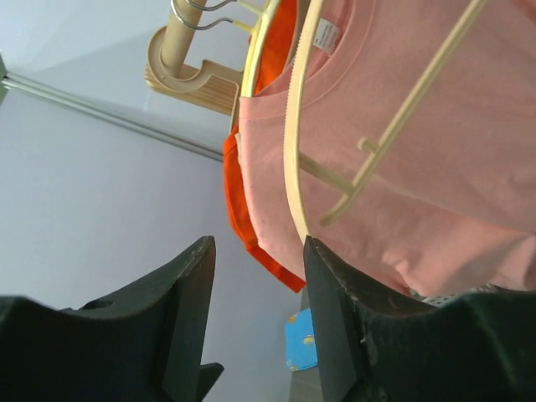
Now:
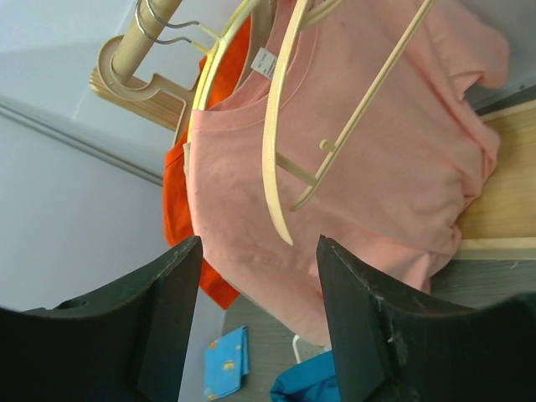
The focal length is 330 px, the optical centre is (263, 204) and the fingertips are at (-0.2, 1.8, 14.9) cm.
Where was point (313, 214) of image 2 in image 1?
[383, 197]
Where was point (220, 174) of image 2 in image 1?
[275, 164]
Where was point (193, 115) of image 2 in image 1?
[241, 104]
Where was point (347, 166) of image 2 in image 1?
[423, 139]
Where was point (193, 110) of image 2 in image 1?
[241, 98]
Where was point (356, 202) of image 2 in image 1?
[435, 180]
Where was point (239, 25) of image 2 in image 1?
out of view
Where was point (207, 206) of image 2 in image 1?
[264, 199]
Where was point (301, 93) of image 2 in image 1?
[362, 59]
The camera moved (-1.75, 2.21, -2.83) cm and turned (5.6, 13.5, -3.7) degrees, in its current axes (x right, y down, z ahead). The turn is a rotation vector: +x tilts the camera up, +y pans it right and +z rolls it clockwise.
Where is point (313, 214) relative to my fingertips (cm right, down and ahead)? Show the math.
In image 1: (383, 197)
Lens distortion: small
Corrected for the turn = (383, 197) rotated by (-5.6, -13.5, 3.7) degrees = (300, 234)
Disparity in y = 234 − 214 = 20 px
Pixels from centre = 234 − 204 = 30 px
Depth = (focal length × move down − pixels from centre × move ahead) / disparity = (330 × 2.21 − 30 × (-2.83)) / 20 = (729.3 − (-84.9)) / 20 = 814.2 / 20 = 40.7 cm
Right of the camera = (x − centre x) × depth / focal length = (313 − 263) × 40.7 / 330 = 6.2 cm
Down from the camera = (y − centre y) × depth / focal length = (214 − 204) × 40.7 / 330 = 1.2 cm
From the fingertips = (right, down, depth) − fingertips = (6.2, 1.2, 40.7) − (-0.2, 1.8, 14.9) = (6.4, -0.6, 25.8) cm
Is that point where the fingertips would close? no
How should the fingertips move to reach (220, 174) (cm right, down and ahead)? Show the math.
In image 1: (275, 164)
Lens distortion: small
Corrected for the turn = (275, 164) rotated by (-5.6, -13.5, 3.7) degrees = (198, 194)
Disparity in x = 198 − 220 = -22 px
Pixels from centre = 198 − 263 = -65 px
Depth = (focal length × move right − pixels from centre × move ahead) / disparity = (330 × (-1.75) − (-65) × (-2.83)) / (-22) = (-577.5 − 183.95) / (-22) = -761.45 / (-22) = 34.6 cm
Right of the camera = (x − centre x) × depth / focal length = (220 − 263) × 34.6 / 330 = -4.5 cm
Down from the camera = (y − centre y) × depth / focal length = (174 − 204) × 34.6 / 330 = -3.1 cm
From the fingertips = (right, down, depth) − fingertips = (-4.5, -3.1, 34.6) − (-0.2, 1.8, 14.9) = (-4.3, -4.9, 19.7) cm
Is that point where the fingertips would close? no
